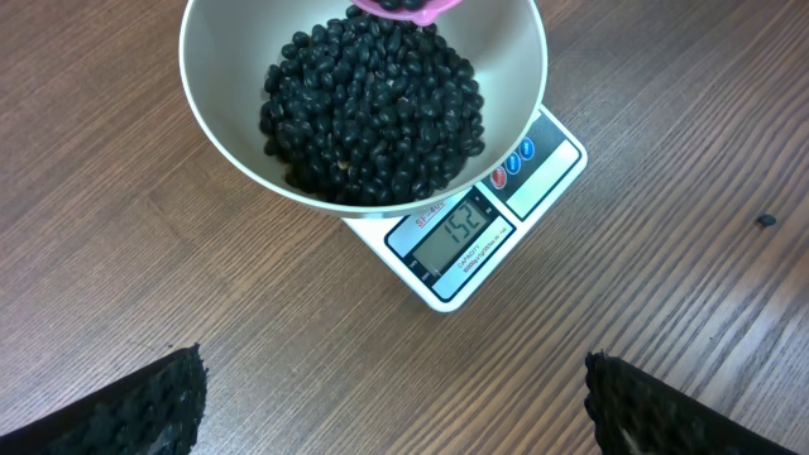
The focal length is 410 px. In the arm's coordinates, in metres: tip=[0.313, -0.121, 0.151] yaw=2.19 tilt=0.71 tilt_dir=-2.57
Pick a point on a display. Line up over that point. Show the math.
Display: at (450, 238)
Going straight down, the gripper lands at: (393, 349)
Error right in the image ~ 0.035 m
Error up in the image ~ 0.067 m
Image right, in the arm's axes = (cos(yaw), sin(yaw)) = (cos(2.19), sin(2.19)) = (-0.580, 0.814)
Image up, in the arm's axes = (-sin(yaw), cos(yaw)) = (-0.814, -0.580)
Move = error right * image right + error up * image up = 0.035 * (-0.580, 0.814) + 0.067 * (-0.814, -0.580) = (-0.075, -0.010) m
Goal = tip + move = (0.313, -0.121) + (-0.075, -0.010) = (0.238, -0.131) m
Distance to move = sqrt((-0.075)**2 + (-0.010)**2) = 0.076 m
Lined up already (within 0.02 m)? 0.076 >= 0.02, so no
